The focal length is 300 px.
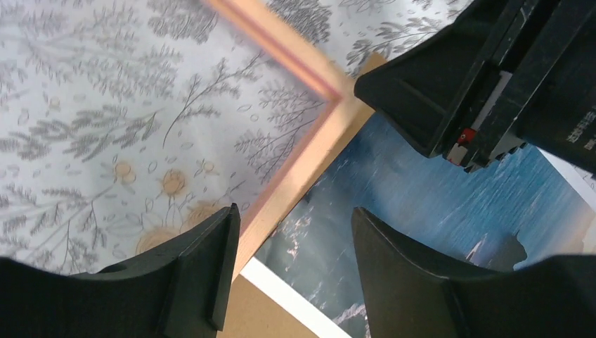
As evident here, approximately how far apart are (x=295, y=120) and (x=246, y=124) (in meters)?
0.042

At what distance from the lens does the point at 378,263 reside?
0.333ft

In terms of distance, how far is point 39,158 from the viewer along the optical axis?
21.8 cm

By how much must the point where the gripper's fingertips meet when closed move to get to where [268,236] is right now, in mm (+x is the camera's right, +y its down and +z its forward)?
(-23, 34, 102)

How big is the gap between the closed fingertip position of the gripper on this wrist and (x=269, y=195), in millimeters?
108

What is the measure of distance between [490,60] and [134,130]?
23.5cm

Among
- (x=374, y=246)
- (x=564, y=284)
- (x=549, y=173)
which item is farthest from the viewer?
(x=549, y=173)

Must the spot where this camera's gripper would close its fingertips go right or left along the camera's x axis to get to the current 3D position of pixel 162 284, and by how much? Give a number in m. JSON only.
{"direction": "left", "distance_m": 0.029}

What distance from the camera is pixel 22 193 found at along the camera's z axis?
21.6 centimetres

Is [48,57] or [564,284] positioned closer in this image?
[564,284]

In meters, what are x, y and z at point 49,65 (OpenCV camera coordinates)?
(-0.185, -0.079, 0.221)

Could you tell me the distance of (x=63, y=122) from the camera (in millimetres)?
222

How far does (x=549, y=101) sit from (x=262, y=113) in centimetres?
19.0

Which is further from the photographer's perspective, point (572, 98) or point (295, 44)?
point (295, 44)

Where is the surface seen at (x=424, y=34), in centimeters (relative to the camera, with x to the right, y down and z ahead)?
(12.2, -13.4, 29.1)

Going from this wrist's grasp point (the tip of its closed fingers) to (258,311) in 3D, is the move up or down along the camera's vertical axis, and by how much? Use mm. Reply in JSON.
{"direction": "down", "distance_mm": 95}

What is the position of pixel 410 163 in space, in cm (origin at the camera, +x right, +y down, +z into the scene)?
(10.3, -0.9, 28.0)

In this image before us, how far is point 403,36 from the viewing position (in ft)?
0.938

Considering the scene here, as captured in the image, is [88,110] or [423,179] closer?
[88,110]

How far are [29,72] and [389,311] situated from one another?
282 millimetres

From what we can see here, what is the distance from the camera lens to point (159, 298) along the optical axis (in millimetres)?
66

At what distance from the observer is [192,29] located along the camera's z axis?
244 millimetres

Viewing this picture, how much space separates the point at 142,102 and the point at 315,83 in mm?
143

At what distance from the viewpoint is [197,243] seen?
9.3 cm

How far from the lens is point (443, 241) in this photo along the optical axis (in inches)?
11.27

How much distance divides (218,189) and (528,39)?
0.213m

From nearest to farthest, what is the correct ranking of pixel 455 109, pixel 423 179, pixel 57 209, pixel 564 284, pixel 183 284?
pixel 564 284 < pixel 183 284 < pixel 455 109 < pixel 57 209 < pixel 423 179
